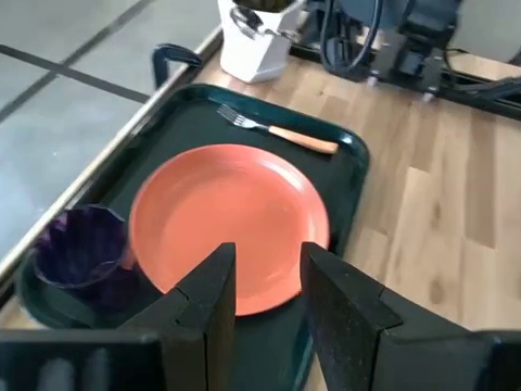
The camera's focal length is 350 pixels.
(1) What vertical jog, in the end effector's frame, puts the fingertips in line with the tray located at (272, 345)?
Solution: Down: 23.7 cm.
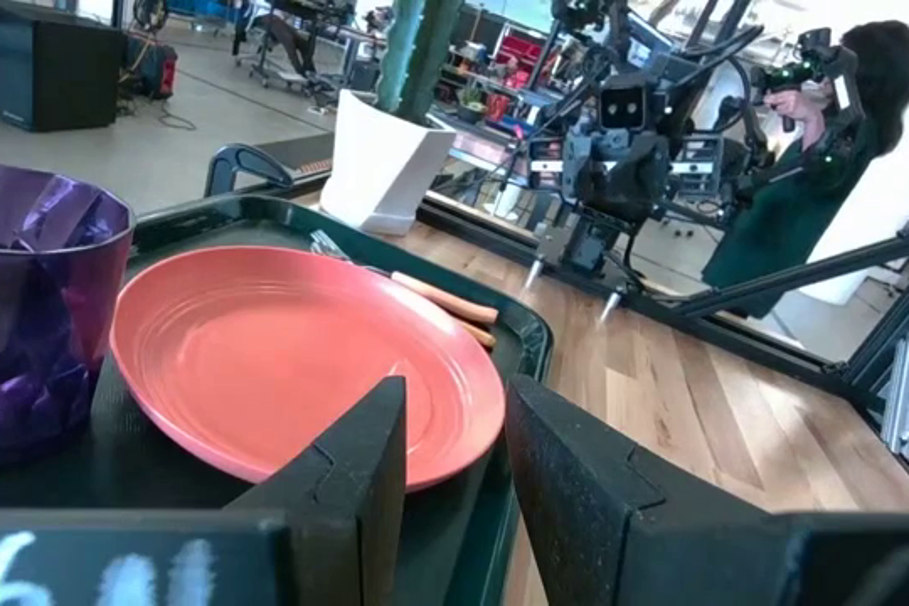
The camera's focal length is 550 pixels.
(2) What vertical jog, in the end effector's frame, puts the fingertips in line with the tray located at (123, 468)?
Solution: Down: 10.9 cm.
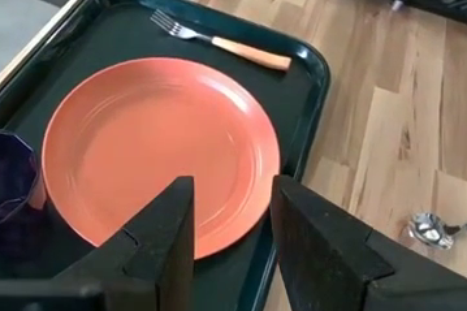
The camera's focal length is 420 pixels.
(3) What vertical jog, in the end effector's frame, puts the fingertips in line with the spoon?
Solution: Down: 20.3 cm.
